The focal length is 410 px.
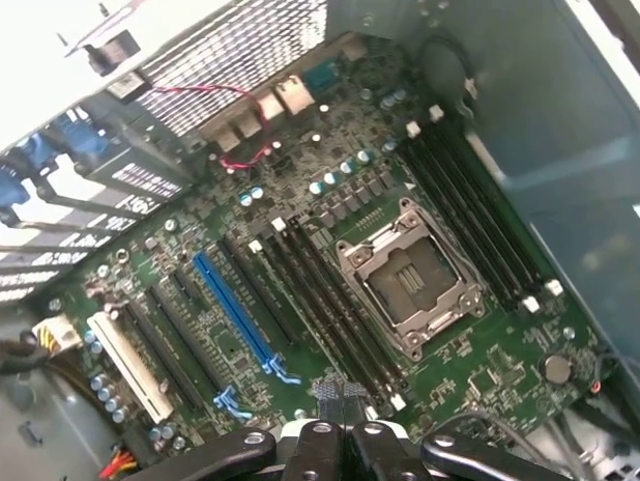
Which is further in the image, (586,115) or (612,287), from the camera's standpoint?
(612,287)

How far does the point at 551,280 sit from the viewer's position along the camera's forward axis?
0.939ft

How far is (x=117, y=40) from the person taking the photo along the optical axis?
0.480 feet

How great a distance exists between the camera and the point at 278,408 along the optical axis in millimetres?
293

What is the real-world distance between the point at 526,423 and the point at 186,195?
30.0 centimetres

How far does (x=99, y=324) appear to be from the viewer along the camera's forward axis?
0.907ft

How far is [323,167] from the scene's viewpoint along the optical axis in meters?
0.30

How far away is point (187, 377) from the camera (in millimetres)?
293

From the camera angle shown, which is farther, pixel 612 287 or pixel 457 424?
pixel 457 424

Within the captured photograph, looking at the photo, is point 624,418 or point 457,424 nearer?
point 457,424

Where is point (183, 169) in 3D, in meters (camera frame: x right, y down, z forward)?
(-0.092, -0.048, 0.275)

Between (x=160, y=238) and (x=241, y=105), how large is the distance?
112mm

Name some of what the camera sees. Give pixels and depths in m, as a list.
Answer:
- bare processor socket (407, 287): 0.295 m
- motherboard (329, 292): 0.294 m

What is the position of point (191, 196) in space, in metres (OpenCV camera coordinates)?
(-0.094, -0.032, 0.297)

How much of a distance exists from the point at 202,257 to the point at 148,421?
0.404 ft

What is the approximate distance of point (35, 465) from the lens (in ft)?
0.73

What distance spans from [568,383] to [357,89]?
267 mm

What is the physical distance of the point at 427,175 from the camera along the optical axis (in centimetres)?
30.1
